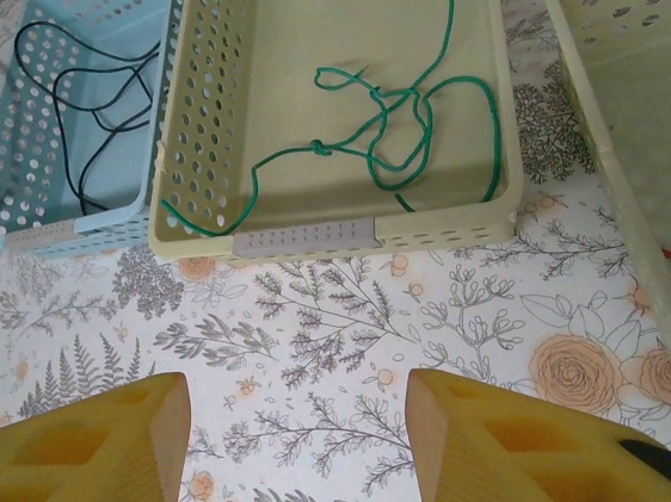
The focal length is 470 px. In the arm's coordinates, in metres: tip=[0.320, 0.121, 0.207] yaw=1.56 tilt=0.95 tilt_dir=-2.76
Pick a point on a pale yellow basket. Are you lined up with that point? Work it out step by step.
Pale yellow basket: pixel (282, 5)
Going straight down, the gripper lands at: (462, 408)
Offset right in the picture ≈ -0.099 m
Offset up in the picture ≈ 0.332 m
Picture right, in the arm's axes = (cos(yaw), sin(yaw)) = (cos(1.56), sin(1.56)) = (0.011, 1.000)
Picture up, in the arm's axes = (-sin(yaw), cos(yaw)) = (-1.000, 0.011)
Move = offset right × picture right + offset up × picture up = -0.099 × (0.011, 1.000) + 0.332 × (-1.000, 0.011) = (-0.333, -0.095) m
Goal = tip + move = (0.320, 0.121) + (-0.333, -0.095) = (-0.013, 0.026) m
Distance to move = √((-0.333)² + (-0.095)²) = 0.346 m
Lined up (within 0.02 m)? 0.346 ≥ 0.02, so no
